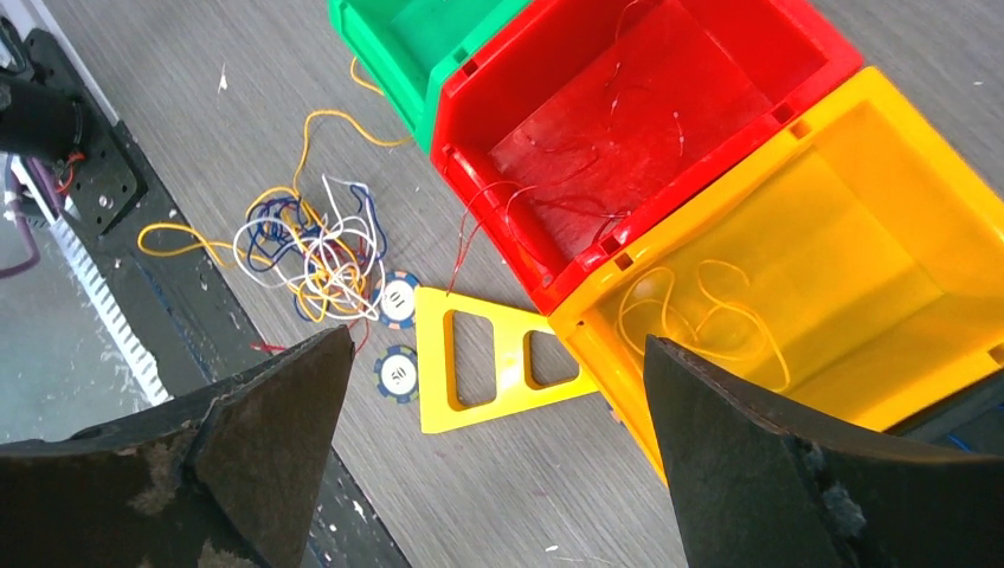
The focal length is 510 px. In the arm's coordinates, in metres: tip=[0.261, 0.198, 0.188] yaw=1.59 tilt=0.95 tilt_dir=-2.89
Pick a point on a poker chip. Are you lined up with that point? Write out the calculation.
Poker chip: pixel (396, 369)
Where the gripper would land if lowered vertically: (572, 324)
Gap right in the image ≈ -0.133 m
Gap up in the image ≈ -0.036 m
Image right, in the arm's axes = (cos(yaw), sin(yaw)) = (cos(1.59), sin(1.59)) = (-0.019, 1.000)
Image up, in the arm's axes = (-sin(yaw), cos(yaw)) = (-1.000, -0.019)
Move = gap right * image right + gap up * image up = -0.133 * (-0.019, 1.000) + (-0.036) * (-1.000, -0.019) = (0.039, -0.132) m
New position = tip + move = (0.261, 0.198) + (0.039, -0.132) = (0.300, 0.066) m
Distance to move = sqrt(0.039^2 + (-0.132)^2) = 0.138 m
Lined up (within 0.02 m)? 0.138 >= 0.02, so no
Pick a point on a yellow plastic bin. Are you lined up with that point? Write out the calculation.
Yellow plastic bin: pixel (828, 259)
Where the gripper would land if lowered vertically: (572, 324)
Gap right in the image ≈ 0.130 m
Gap up in the image ≈ 0.035 m
Image right, in the arm's axes = (cos(yaw), sin(yaw)) = (cos(1.59), sin(1.59)) = (-0.019, 1.000)
Image up, in the arm's axes = (-sin(yaw), cos(yaw)) = (-1.000, -0.019)
Move = gap right * image right + gap up * image up = 0.130 * (-0.019, 1.000) + 0.035 * (-1.000, -0.019) = (-0.037, 0.129) m
New position = tip + move = (0.261, 0.198) + (-0.037, 0.129) = (0.224, 0.327) m
Distance to move = sqrt((-0.037)^2 + 0.129^2) = 0.134 m
Lined up (within 0.02 m)? 0.134 >= 0.02, so no
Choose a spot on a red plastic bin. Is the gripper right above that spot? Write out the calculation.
Red plastic bin: pixel (618, 97)
Where the gripper would land if lowered vertically: (572, 324)
Gap right in the image ≈ 0.020 m
Gap up in the image ≈ 0.134 m
Image right, in the arm's axes = (cos(yaw), sin(yaw)) = (cos(1.59), sin(1.59)) = (-0.019, 1.000)
Image up, in the arm's axes = (-sin(yaw), cos(yaw)) = (-1.000, -0.019)
Move = gap right * image right + gap up * image up = 0.020 * (-0.019, 1.000) + 0.134 * (-1.000, -0.019) = (-0.134, 0.017) m
New position = tip + move = (0.261, 0.198) + (-0.134, 0.017) = (0.127, 0.215) m
Distance to move = sqrt((-0.134)^2 + 0.017^2) = 0.135 m
Lined up (within 0.02 m)? 0.135 >= 0.02, so no
